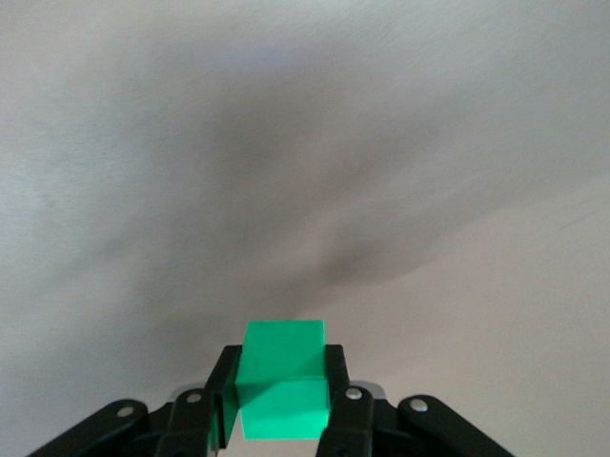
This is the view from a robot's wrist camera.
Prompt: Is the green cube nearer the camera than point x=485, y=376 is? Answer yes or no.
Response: Yes

